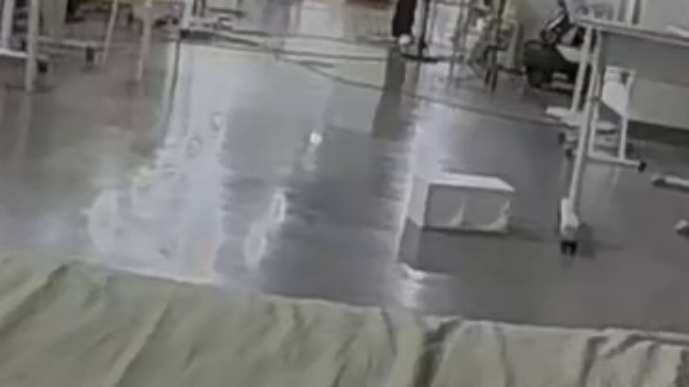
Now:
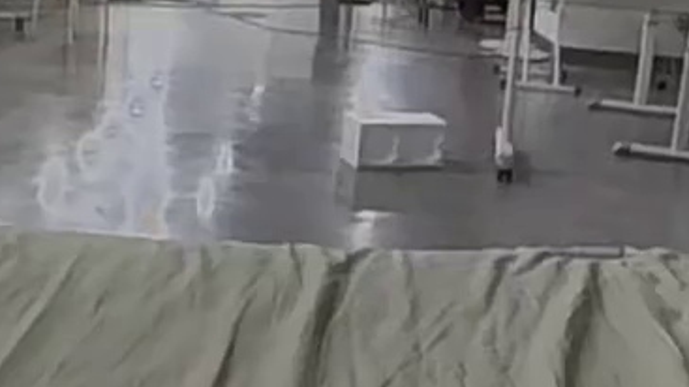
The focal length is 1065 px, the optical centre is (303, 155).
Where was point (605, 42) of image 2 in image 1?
[674, 119]
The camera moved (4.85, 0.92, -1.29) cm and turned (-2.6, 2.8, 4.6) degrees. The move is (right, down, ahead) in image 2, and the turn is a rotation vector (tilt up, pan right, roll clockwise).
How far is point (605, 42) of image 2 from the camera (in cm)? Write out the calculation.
Same point in image 1: (674, 119)
Lens distortion: too large to triangulate
Depth by eye ≈ 548.2 cm
